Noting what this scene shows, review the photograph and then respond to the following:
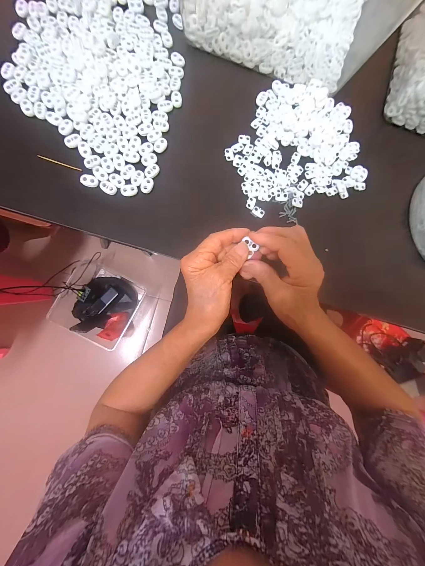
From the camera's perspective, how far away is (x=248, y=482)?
172 mm

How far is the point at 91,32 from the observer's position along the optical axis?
0.289m

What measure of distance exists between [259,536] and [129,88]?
1.641ft

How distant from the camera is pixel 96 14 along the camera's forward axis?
0.967ft

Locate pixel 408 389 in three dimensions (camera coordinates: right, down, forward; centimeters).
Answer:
(57.5, 31.3, 60.2)

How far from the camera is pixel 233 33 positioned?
0.302 metres

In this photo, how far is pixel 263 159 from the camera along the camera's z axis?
31.3 cm

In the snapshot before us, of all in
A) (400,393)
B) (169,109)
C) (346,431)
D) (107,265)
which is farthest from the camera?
(107,265)

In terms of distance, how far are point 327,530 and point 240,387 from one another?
0.149 meters

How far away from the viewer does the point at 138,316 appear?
101.2 cm

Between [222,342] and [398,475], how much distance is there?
0.857 ft

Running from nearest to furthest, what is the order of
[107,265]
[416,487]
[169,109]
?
1. [416,487]
2. [169,109]
3. [107,265]

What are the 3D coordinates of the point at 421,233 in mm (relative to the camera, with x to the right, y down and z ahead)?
(334, -80, 328)

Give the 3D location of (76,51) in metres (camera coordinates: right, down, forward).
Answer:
(-0.187, -0.319, 0.283)

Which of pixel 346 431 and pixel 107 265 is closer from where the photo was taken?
pixel 346 431

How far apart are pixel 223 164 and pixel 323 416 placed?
0.359 meters

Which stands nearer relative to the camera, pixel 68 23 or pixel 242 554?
pixel 242 554

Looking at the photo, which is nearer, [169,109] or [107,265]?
[169,109]

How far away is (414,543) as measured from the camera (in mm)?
141

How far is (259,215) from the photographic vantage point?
1.011 ft

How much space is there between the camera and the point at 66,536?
6.03 inches

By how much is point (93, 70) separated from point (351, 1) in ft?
1.366

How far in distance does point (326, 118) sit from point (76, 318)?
1.093m
